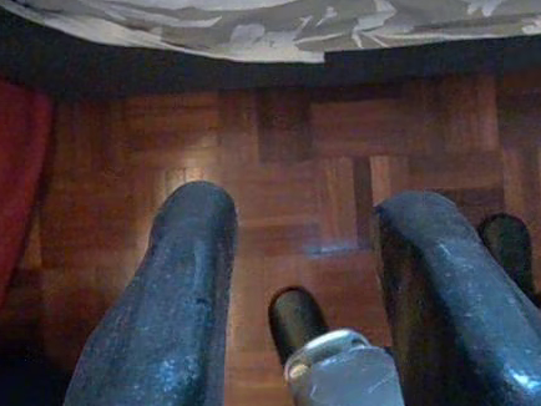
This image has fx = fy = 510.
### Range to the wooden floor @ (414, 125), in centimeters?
68.1 centimeters

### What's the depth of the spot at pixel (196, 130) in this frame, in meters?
0.681 meters

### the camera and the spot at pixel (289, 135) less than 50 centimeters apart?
no

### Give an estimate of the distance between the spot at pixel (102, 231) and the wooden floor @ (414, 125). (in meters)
0.448 meters

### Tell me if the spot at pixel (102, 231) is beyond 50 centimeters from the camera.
yes

